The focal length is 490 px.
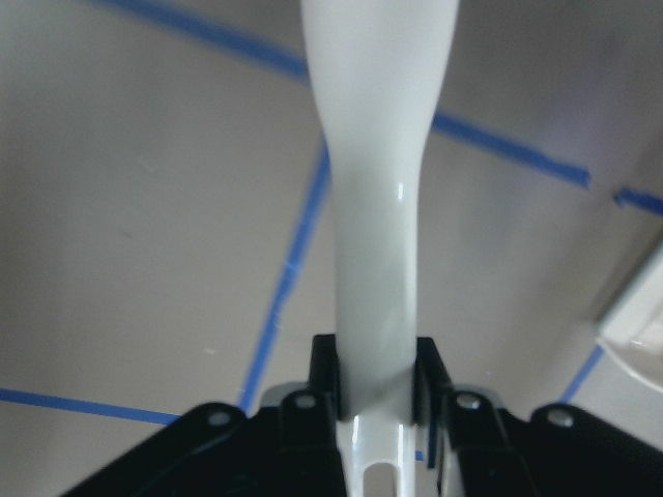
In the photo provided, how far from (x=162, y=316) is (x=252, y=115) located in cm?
13.3

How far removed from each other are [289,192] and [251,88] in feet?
0.188

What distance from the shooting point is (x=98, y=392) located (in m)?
0.310

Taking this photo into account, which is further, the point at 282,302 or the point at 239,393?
the point at 239,393

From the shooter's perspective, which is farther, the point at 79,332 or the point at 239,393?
the point at 239,393

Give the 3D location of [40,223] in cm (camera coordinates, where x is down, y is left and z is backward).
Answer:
(-1.3, 15.7, -25.3)

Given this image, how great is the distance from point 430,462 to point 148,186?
0.649ft

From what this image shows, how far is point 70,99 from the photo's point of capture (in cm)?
22.8

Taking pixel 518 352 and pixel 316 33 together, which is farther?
pixel 518 352

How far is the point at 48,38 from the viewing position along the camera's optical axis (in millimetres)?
215

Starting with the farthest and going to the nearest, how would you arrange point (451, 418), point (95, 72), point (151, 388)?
point (151, 388), point (95, 72), point (451, 418)

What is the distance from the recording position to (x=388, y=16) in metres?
0.118

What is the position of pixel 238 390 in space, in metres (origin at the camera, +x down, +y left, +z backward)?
(0.096, 0.068, -0.325)

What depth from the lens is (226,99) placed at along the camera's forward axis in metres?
0.238

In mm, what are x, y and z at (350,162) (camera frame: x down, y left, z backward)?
(-23, -3, -130)

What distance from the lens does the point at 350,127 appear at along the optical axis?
0.418 ft

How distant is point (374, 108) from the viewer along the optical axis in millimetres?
124

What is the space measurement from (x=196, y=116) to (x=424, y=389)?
0.580ft

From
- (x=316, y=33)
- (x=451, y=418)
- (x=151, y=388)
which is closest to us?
(x=451, y=418)

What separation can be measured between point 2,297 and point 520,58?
1.013ft

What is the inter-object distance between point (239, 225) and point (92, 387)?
0.148m

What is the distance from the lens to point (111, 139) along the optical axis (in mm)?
239

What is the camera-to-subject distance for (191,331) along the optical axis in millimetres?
298
